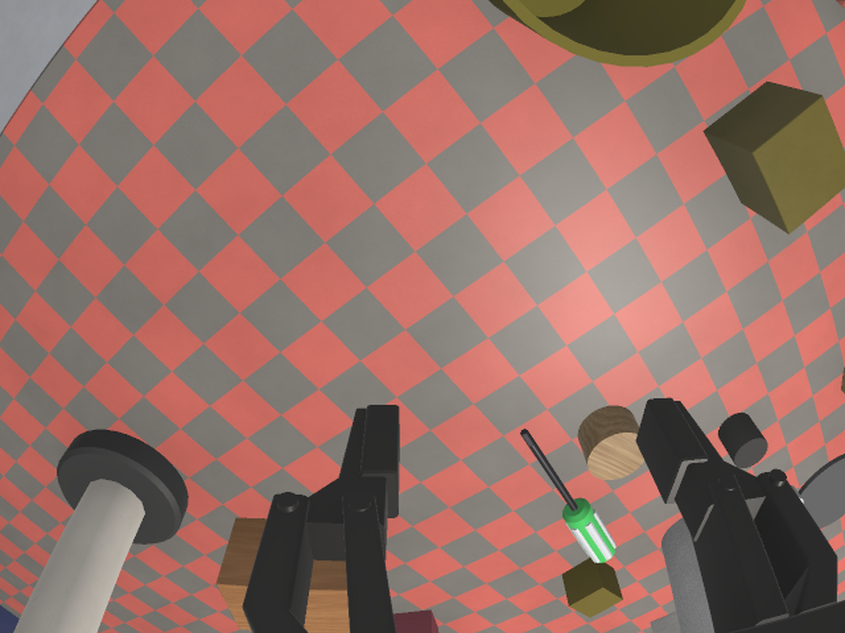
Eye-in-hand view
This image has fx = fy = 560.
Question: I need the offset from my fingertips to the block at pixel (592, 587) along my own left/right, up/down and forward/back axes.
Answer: right 98 mm, down 228 mm and forward 100 mm

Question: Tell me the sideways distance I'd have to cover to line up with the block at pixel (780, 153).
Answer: right 117 mm

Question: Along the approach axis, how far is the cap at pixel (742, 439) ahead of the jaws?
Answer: 101 mm

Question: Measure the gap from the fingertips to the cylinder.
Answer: 156 mm

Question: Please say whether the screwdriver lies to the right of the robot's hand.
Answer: yes

